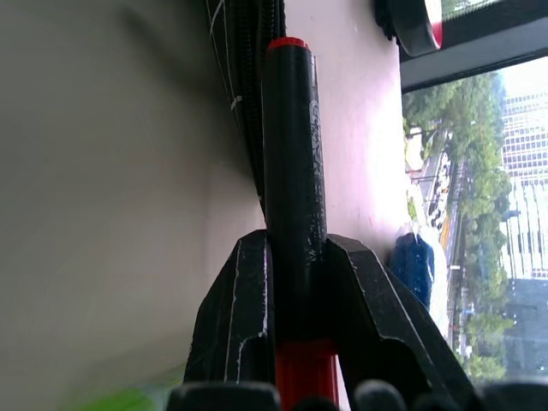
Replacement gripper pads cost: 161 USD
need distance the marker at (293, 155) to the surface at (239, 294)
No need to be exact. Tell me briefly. The distance of the marker at (293, 155) from the surface at (239, 294) is about 0.04m.
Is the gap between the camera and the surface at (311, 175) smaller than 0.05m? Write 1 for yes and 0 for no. 0
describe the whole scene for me A black gripper is holding a dark cylinder with a red end, close to a plain pale surface. A black item with a zipper-like edge sits behind it. On the right there's a window looking out on trees, a street and tall buildings, and the view is turned sideways.
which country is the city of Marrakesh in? Marrakesh is in Morocco.
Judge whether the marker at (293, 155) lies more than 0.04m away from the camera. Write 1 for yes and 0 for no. 1
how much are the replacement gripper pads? 161 USD
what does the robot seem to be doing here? It seems to be picking up or moving a dark pen-like cylinder.
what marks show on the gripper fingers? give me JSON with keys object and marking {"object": "black gripper fingers", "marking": "pale scuffs and scratches"}
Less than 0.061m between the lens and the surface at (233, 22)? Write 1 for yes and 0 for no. 0
